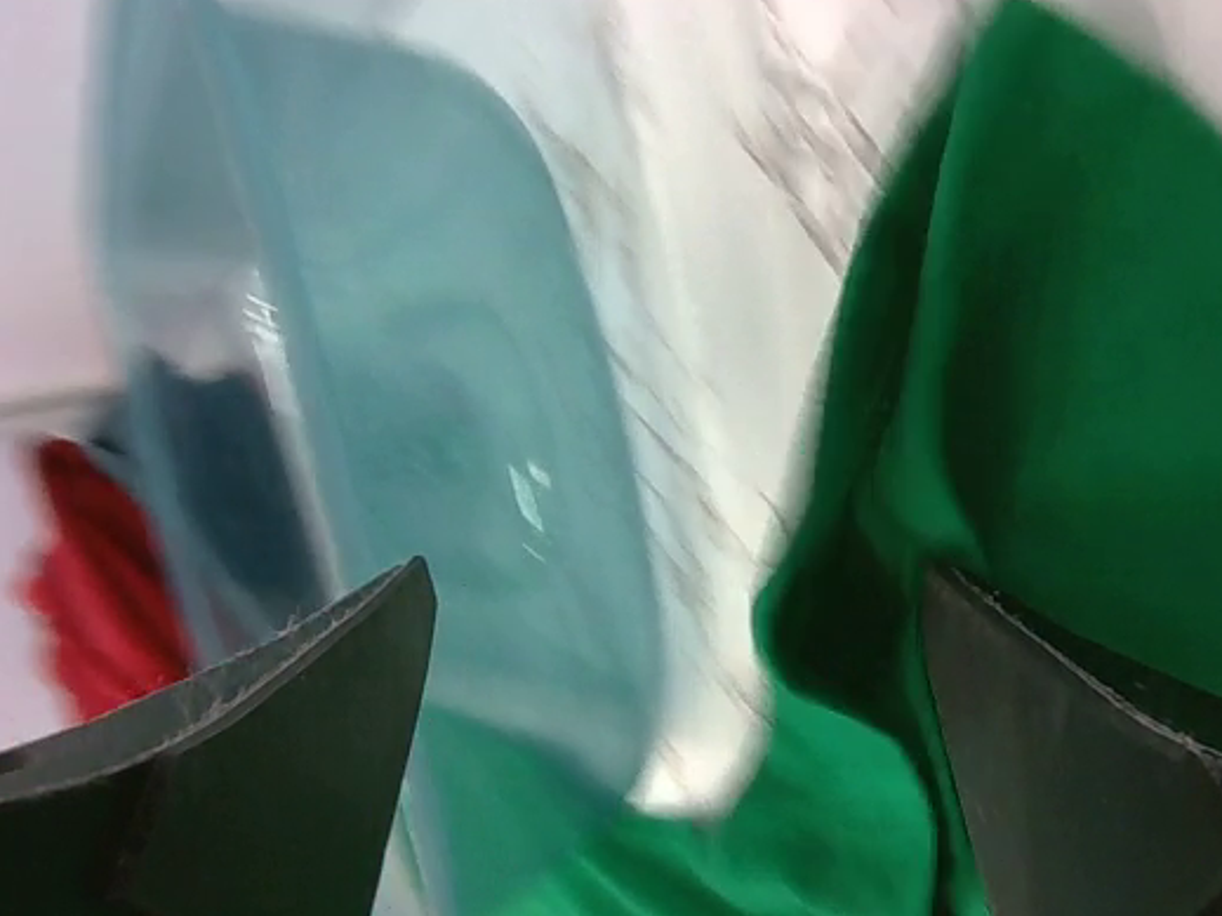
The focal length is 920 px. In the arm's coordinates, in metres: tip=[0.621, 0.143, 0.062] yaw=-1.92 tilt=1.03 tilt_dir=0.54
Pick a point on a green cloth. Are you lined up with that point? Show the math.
Green cloth: at (1112, 394)
Going straight down, the gripper lands at: (795, 546)
Offset right in the image ≈ 0.048 m
Offset up in the image ≈ 0.035 m
Image right, in the arm's axes = (cos(yaw), sin(yaw)) = (cos(-1.92), sin(-1.92)) = (-0.342, -0.940)
Image up, in the arm's axes = (-sin(yaw), cos(yaw)) = (0.940, -0.342)
Move = offset right × image right + offset up × image up = 0.048 × (-0.342, -0.940) + 0.035 × (0.940, -0.342) = (0.016, -0.057) m
New position = tip + move = (0.621, 0.143) + (0.016, -0.057) = (0.637, 0.086) m
Distance to move = √(0.016² + (-0.057)²) = 0.059 m
Lined up (within 0.02 m)? 0.059 ≥ 0.02, so no
